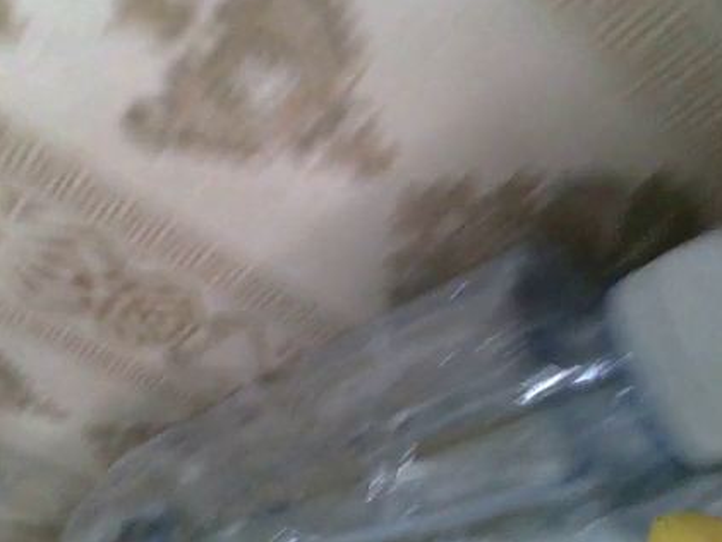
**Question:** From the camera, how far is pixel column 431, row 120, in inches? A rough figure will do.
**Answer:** 4

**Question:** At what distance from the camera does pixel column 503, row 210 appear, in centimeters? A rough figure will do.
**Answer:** 13

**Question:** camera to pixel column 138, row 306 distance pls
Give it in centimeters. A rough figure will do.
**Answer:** 15

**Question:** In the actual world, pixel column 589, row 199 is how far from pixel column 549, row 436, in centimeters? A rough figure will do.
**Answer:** 4

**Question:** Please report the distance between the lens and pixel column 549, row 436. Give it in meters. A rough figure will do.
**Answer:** 0.11

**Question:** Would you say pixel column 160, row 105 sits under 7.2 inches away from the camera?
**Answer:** yes

